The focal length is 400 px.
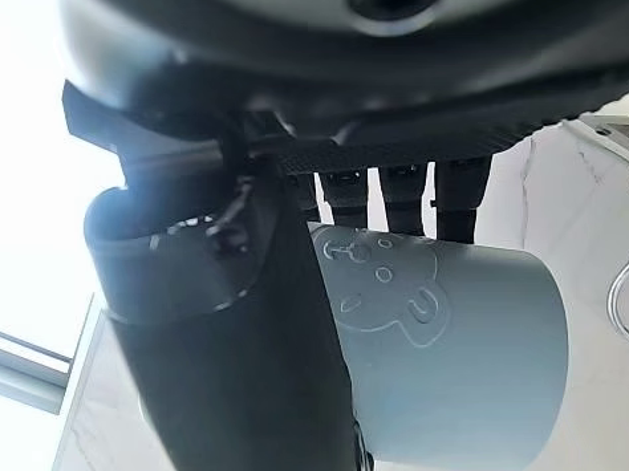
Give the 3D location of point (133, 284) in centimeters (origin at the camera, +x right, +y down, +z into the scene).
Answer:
(-3.0, 0.8, 6.9)

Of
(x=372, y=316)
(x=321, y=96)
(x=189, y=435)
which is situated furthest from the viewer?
(x=372, y=316)

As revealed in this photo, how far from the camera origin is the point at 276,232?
72mm

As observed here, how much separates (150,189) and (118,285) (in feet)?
0.057

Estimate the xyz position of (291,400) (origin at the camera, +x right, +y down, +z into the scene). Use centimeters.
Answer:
(-0.5, 3.3, 7.8)

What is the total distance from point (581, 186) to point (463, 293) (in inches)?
29.84

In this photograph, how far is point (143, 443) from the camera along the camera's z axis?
886 millimetres

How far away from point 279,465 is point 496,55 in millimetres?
83

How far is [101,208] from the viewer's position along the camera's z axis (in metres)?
0.068

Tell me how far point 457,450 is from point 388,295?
46mm

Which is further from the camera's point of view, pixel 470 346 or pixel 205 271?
pixel 470 346

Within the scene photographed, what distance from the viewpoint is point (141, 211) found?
0.067 m

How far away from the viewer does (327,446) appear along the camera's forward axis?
84mm

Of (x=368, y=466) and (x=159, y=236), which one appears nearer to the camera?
(x=159, y=236)

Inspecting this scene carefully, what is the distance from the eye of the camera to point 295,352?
3.02 inches

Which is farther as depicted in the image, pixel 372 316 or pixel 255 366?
pixel 372 316

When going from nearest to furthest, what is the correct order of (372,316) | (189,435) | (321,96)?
(321,96), (189,435), (372,316)

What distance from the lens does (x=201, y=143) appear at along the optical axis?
0.066 m

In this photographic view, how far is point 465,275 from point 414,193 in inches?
1.76

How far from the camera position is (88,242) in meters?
0.068

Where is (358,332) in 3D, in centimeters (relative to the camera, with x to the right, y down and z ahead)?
(1.2, 2.6, 10.5)

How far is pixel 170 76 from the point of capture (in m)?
0.060
